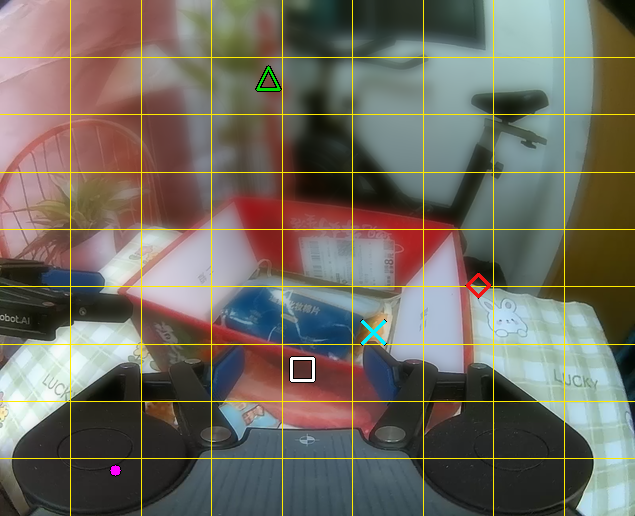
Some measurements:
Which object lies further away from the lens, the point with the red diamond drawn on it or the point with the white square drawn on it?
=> The point with the red diamond drawn on it
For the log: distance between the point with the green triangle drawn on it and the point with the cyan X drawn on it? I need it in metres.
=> ~0.83m
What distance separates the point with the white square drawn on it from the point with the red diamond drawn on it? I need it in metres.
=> ~1.10m
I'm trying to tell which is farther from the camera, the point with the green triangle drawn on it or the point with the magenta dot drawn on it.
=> The point with the green triangle drawn on it
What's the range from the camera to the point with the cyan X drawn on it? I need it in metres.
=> ~0.32m
